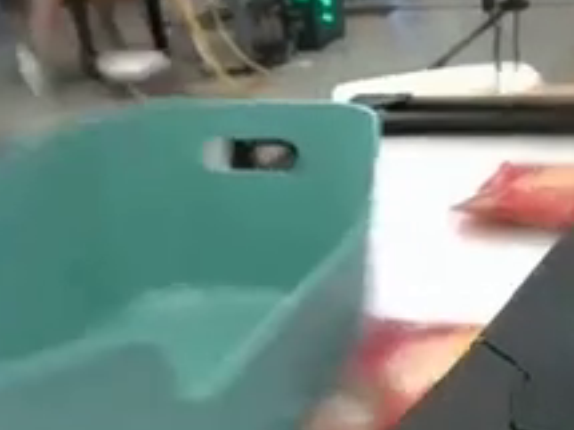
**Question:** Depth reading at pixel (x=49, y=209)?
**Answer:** ~50cm

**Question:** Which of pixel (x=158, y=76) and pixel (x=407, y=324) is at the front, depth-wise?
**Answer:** pixel (x=407, y=324)

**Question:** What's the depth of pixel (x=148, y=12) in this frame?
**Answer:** ~479cm

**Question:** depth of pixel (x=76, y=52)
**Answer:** ~490cm

